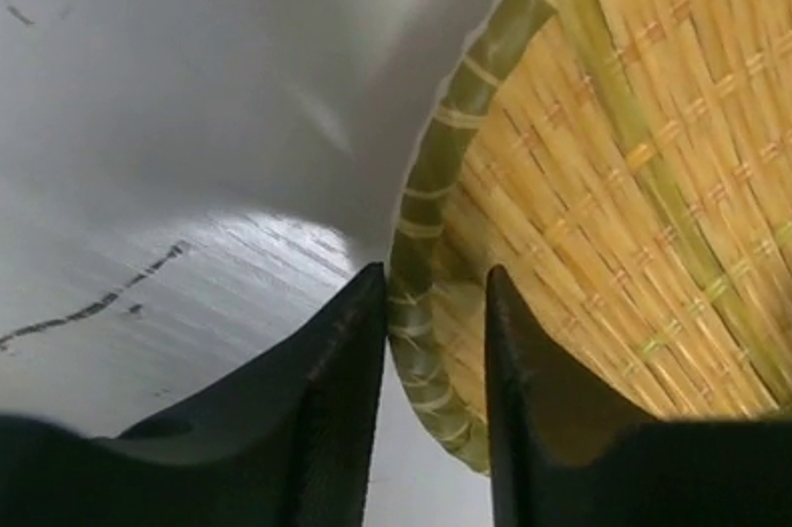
Query: what's the side-to-side gap from the fingers to the woven tan plate at (x=778, y=89)
[A] right: 7.1 cm
[B] left: 7.1 cm
Result: A
